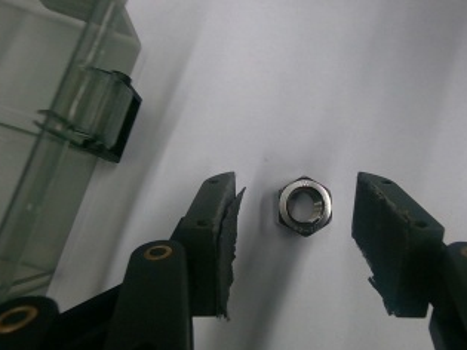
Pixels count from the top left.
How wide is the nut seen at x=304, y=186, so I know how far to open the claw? About 2.0 centimetres across.
